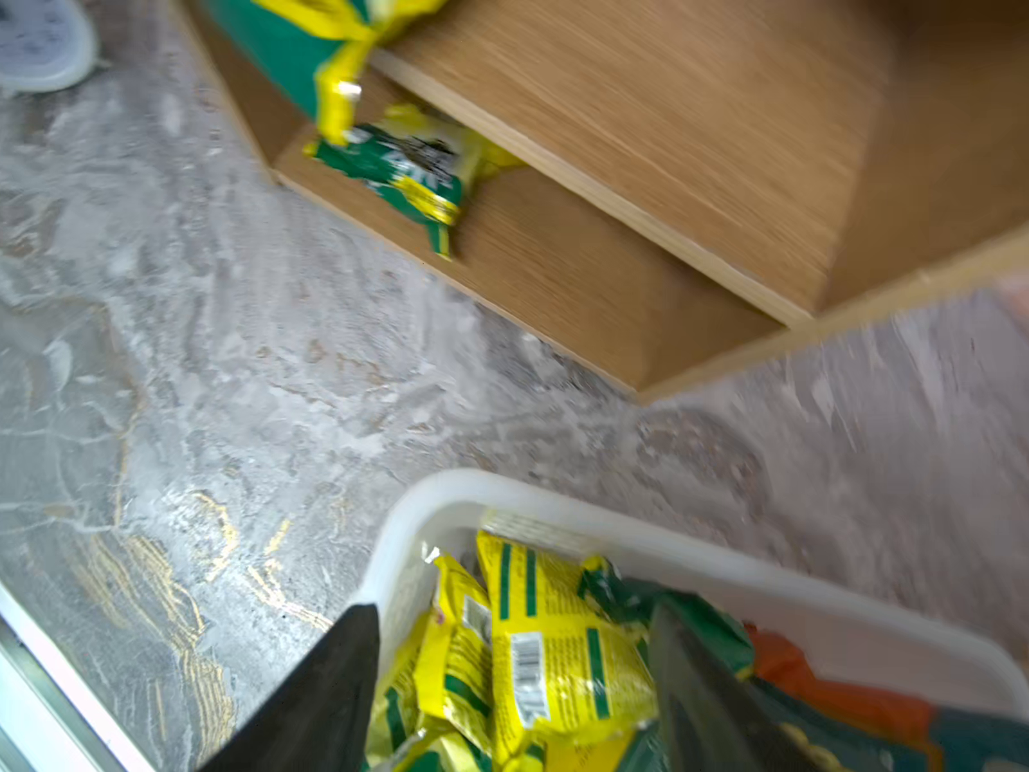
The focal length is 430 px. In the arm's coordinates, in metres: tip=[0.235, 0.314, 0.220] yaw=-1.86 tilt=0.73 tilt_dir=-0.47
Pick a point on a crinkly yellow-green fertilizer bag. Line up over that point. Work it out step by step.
Crinkly yellow-green fertilizer bag: pixel (574, 687)
Going straight down, the gripper lands at: (475, 551)
Error right in the picture ≈ 0.043 m
Error up in the picture ≈ -0.049 m
Picture right, in the arm's axes = (cos(yaw), sin(yaw)) = (cos(-1.86), sin(-1.86)) = (-0.285, -0.958)
Picture up, in the arm's axes = (-sin(yaw), cos(yaw)) = (0.958, -0.285)
Move = error right * picture right + error up * picture up = 0.043 * (-0.285, -0.958) + (-0.049) * (0.958, -0.285) = (-0.059, -0.027) m
New position = tip + move = (0.235, 0.314) + (-0.059, -0.027) = (0.176, 0.287) m
Distance to move = sqrt((-0.059)^2 + (-0.027)^2) = 0.065 m
Lined up to begin with (within 0.02 m)? 0.065 >= 0.02, so no
